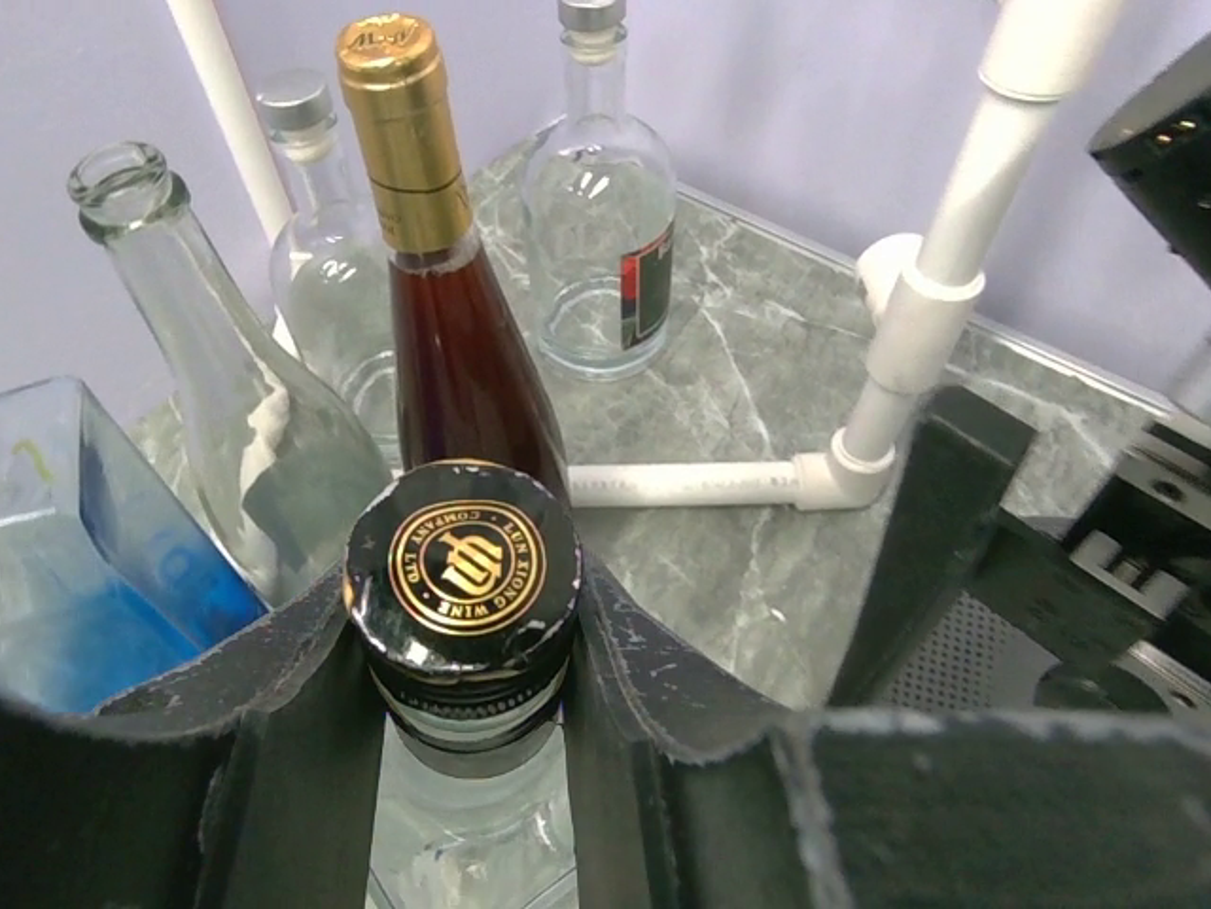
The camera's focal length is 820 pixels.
Across, is the black-and-gold cap @ (466, 548) bigger than 0.6in? Yes or no?
yes
Estimate the true distance between the bottle @ (31, 569) and the black-and-gold cap @ (466, 548). Answer in inches. Reply in plain English.
The Euclidean distance from the bottle @ (31, 569) to the black-and-gold cap @ (466, 548) measures 5.9in.
Determine whether the bottle @ (31, 569) or the black-and-gold cap @ (466, 548) is closer to the camera. Reply in plain English.
Comparing how far the bottle @ (31, 569) and the black-and-gold cap @ (466, 548) are from the camera, the nearer is the black-and-gold cap.
